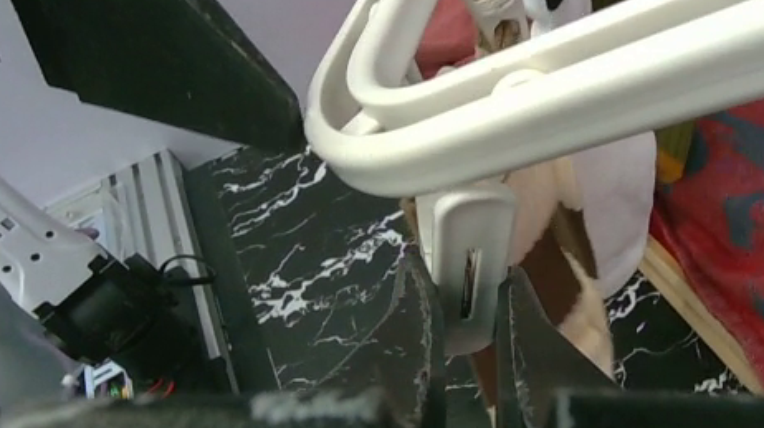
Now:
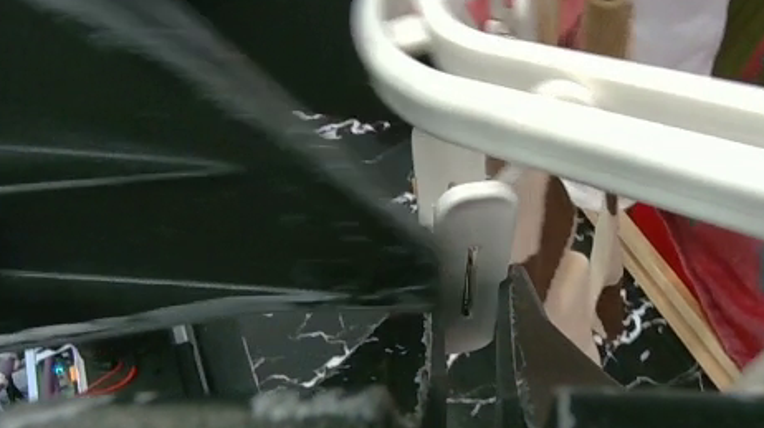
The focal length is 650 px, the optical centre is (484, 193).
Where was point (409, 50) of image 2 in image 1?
moved
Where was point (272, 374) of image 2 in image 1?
[293, 378]
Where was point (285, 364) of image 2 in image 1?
[304, 368]
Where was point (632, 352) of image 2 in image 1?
[628, 326]
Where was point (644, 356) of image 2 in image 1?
[639, 328]
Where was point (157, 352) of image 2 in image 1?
[193, 367]
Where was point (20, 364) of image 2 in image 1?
[80, 389]
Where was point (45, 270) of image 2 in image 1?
out of view
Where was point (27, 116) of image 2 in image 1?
out of view
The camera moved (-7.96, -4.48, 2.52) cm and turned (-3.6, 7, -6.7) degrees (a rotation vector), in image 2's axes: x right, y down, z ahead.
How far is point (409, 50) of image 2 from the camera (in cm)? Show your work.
In image 1: it moved, so can't triangulate
Depth by eye ~ 11.3 cm
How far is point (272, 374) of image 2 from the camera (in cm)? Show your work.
In image 1: (293, 378)
Lens distortion: small
With the camera's turn undone = (293, 378) rotated by (3.6, -7, 6.7) degrees = (188, 313)
Parallax in x = 188 - 272 = -84 px
Pixels from centre = 188 - 484 = -296 px
Depth = (focal length * move right - pixels from centre * move ahead) / parallax = (650 * (-7.96) - (-296) * 2.52) / (-84) = (-5174 - (-745.92)) / (-84) = -4428.08 / (-84) = 52.7 cm
